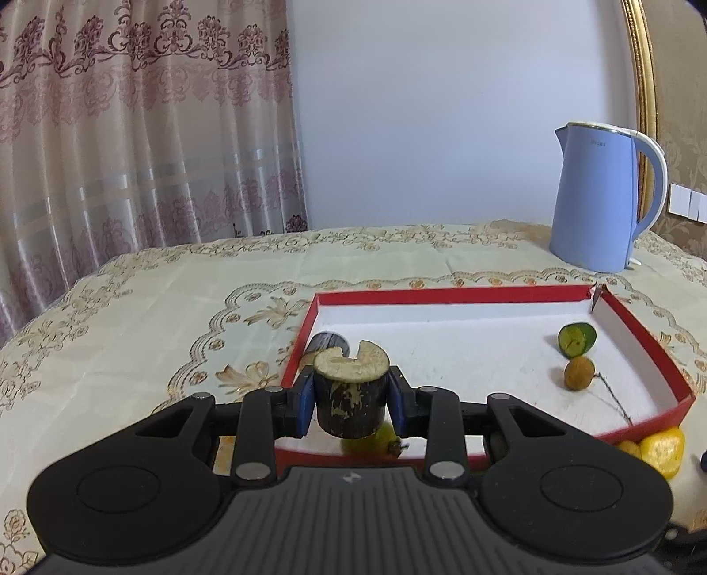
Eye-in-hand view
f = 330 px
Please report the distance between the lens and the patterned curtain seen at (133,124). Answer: About 67.2 cm
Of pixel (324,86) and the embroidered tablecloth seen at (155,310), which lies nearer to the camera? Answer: The embroidered tablecloth seen at (155,310)
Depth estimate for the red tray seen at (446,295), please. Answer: About 31.3 cm
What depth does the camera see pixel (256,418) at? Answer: About 8.0 cm
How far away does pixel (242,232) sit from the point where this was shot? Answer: About 114.9 cm
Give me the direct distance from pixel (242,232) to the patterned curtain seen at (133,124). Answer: About 57.0 cm
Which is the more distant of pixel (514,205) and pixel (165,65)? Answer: Pixel (514,205)
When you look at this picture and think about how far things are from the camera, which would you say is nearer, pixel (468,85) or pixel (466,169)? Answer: Pixel (468,85)
